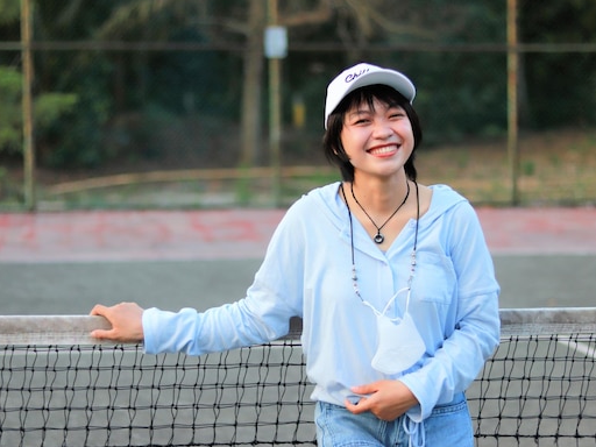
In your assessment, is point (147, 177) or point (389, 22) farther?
point (389, 22)

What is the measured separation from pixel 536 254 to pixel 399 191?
9.83m

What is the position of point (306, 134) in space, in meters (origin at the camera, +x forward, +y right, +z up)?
(26.33, 0.19, 1.92)

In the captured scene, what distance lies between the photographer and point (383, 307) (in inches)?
124

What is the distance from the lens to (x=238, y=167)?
24.8 meters

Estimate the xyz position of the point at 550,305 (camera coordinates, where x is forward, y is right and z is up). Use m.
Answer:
(9.59, 1.99, -0.65)

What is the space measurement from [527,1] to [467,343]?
30385mm

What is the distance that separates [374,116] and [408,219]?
289 mm

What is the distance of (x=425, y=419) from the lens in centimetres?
317

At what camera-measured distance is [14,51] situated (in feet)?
79.3

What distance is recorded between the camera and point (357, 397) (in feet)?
10.4

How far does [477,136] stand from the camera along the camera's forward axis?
1088 inches

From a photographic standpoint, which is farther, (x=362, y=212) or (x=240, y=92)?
(x=240, y=92)

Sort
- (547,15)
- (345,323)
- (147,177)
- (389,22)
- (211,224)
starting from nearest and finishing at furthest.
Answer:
1. (345,323)
2. (211,224)
3. (147,177)
4. (389,22)
5. (547,15)

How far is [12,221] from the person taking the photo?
52.5 ft

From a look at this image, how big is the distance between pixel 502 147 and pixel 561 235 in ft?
40.9

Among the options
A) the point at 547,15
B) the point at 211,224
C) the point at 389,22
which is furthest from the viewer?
the point at 547,15

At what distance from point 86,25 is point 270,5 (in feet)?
38.3

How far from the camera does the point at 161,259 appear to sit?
1266cm

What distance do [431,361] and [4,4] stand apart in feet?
57.2

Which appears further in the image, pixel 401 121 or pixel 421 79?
pixel 421 79

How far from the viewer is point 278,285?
332 cm

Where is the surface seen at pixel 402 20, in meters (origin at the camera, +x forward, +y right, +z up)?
(28.50, 2.44, 4.76)
